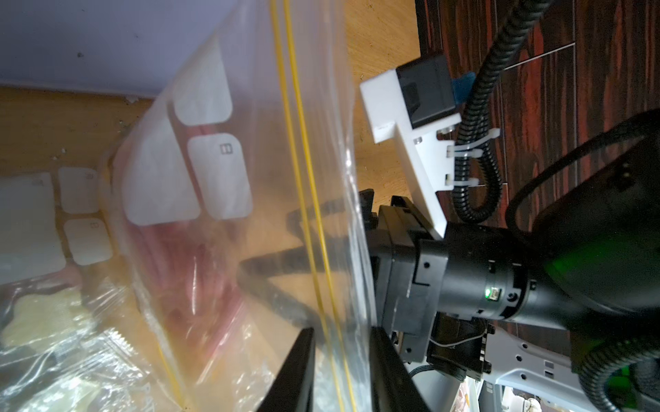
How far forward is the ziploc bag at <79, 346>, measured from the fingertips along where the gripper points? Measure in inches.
1.0 in
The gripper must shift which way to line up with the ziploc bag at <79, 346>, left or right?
left
